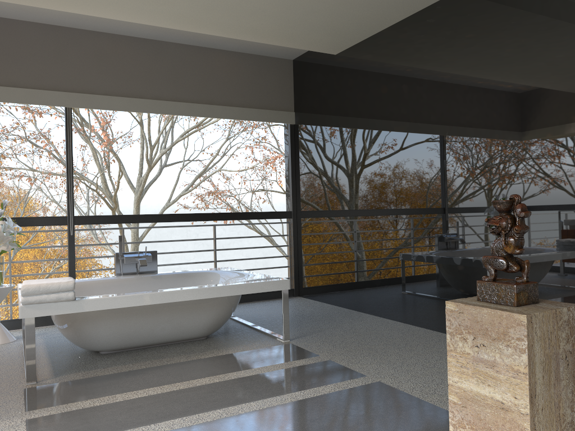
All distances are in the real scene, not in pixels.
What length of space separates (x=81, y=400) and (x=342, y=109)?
3.79m

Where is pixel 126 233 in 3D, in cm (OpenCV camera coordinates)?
(-220, 32, 679)

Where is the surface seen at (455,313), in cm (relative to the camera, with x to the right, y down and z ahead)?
(60, 37, 176)

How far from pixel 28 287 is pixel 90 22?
299 centimetres

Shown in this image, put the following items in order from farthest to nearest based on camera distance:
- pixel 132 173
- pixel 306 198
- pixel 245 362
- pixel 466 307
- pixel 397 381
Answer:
pixel 132 173
pixel 306 198
pixel 245 362
pixel 397 381
pixel 466 307

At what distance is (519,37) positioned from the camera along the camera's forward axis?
138 inches

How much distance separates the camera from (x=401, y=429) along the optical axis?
2.34 m

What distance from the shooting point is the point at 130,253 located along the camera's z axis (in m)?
4.80

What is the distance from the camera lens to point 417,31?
14.4 ft

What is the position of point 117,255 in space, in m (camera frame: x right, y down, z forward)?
(-1.62, 0.42, 4.74)

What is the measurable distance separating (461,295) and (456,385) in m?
2.38

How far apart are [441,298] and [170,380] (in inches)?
91.0

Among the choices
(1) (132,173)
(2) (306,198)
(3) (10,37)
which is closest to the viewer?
(3) (10,37)

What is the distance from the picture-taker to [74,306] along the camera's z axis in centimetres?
328

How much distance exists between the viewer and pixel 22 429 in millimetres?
2464

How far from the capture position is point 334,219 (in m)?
5.56

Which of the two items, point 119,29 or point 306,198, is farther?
point 306,198

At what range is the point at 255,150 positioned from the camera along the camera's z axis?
27.1ft

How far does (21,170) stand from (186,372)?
14.7ft

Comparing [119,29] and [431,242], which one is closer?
[431,242]

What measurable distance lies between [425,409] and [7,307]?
35.7 metres

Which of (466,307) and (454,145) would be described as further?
(454,145)

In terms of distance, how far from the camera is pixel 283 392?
2879 millimetres
